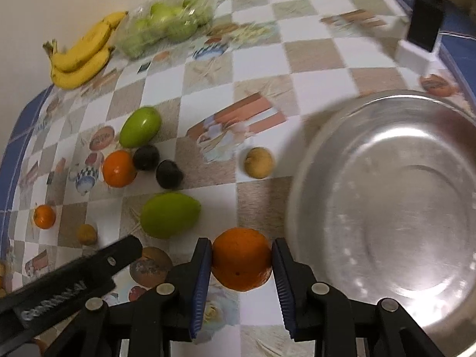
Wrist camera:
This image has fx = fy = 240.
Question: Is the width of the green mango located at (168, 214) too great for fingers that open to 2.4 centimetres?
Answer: Yes

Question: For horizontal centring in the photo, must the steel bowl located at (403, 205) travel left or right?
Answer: Left

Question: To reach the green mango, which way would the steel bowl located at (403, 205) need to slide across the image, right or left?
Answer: Left

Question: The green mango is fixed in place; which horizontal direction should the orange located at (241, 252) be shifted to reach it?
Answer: Left

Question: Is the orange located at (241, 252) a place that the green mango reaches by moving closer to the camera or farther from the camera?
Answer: Closer

